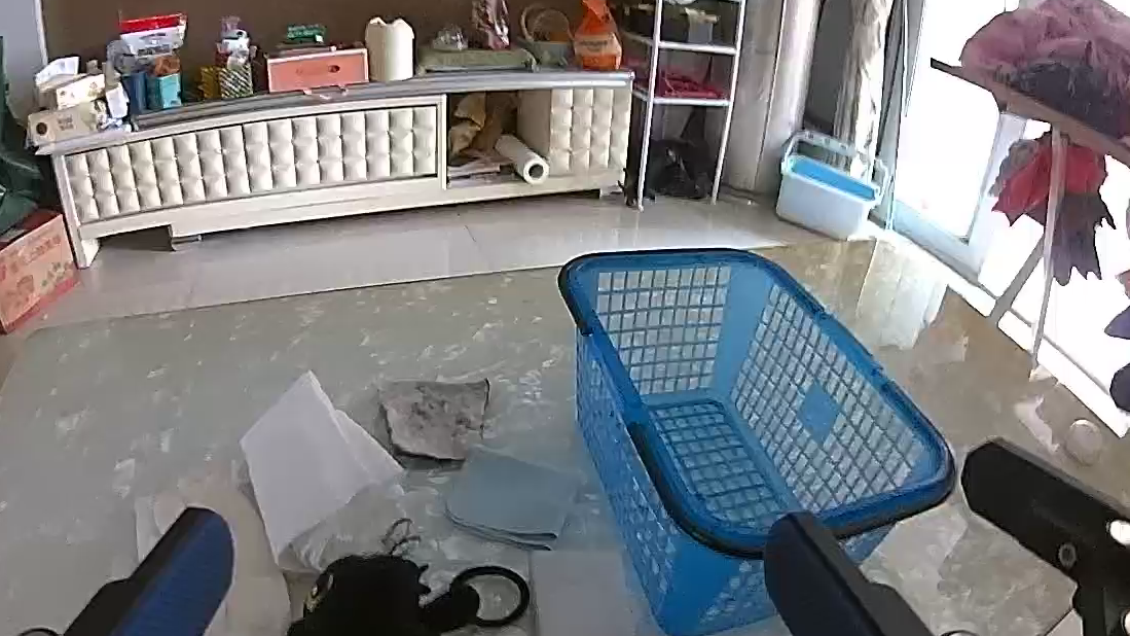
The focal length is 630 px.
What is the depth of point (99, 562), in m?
0.34
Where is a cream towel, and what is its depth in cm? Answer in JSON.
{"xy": [249, 605], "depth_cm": 33.5}
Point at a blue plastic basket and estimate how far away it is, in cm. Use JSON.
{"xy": [753, 440], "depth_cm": 45.2}
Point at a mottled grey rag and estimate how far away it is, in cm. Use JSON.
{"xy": [439, 420], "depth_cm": 47.2}
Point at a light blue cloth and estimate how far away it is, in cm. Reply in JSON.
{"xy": [511, 507], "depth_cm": 40.2}
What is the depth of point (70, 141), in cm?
130.5
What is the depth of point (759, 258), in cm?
44.8
